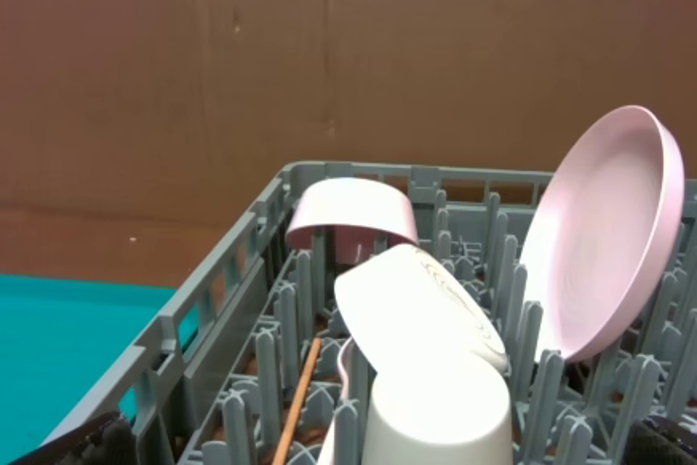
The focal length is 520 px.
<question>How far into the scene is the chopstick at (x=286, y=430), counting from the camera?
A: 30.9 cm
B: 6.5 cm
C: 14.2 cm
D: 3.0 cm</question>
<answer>A</answer>
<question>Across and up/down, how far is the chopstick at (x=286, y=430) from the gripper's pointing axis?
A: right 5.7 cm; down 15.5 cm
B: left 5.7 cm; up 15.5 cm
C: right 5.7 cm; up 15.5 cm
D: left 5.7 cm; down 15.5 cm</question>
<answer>D</answer>
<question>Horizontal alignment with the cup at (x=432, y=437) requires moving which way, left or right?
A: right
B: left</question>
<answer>A</answer>
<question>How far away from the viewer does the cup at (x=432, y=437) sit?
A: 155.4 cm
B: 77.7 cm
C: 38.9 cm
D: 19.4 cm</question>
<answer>D</answer>
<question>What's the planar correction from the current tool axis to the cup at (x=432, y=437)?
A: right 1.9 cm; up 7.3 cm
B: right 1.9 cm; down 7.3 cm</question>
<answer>B</answer>
